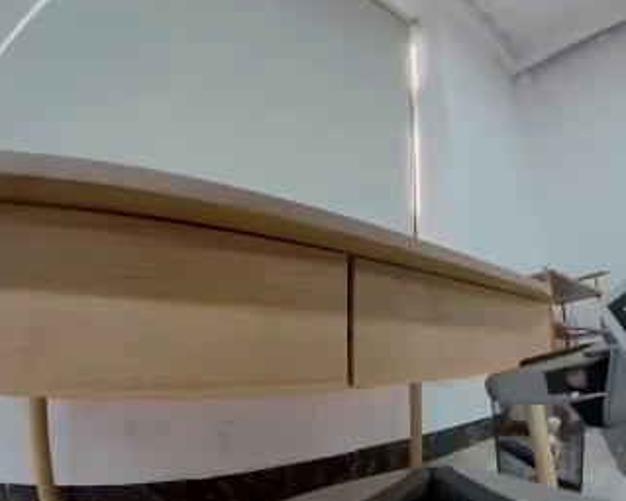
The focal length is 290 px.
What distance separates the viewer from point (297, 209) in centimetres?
21.7

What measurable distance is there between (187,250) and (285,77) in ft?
4.059

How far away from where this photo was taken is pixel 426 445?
0.730 meters

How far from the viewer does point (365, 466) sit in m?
0.644

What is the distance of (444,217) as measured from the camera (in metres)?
1.202

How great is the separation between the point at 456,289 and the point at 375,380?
5.67 inches

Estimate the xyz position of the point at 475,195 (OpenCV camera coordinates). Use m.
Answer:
(0.739, -0.293, 1.279)

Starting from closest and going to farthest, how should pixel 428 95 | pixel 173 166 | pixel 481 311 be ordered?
pixel 481 311, pixel 173 166, pixel 428 95

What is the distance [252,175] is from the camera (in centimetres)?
103.9

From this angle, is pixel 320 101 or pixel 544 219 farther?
pixel 544 219

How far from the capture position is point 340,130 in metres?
1.277

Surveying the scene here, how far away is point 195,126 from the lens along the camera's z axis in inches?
39.51

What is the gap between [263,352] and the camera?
0.209 m

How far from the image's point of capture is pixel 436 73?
1.515 metres

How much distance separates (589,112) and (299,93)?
1.963 metres

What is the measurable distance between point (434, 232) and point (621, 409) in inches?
47.23

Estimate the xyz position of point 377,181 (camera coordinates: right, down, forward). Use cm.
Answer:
(26.4, -30.1, 128.5)

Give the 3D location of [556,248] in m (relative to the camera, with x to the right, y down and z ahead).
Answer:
(1.525, -0.090, 1.503)

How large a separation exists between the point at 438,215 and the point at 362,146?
446 mm

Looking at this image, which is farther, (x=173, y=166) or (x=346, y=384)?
(x=173, y=166)

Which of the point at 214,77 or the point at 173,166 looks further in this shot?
the point at 214,77

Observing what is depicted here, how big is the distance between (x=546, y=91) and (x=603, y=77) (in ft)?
1.536

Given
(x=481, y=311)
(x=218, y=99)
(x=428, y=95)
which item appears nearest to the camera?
(x=481, y=311)
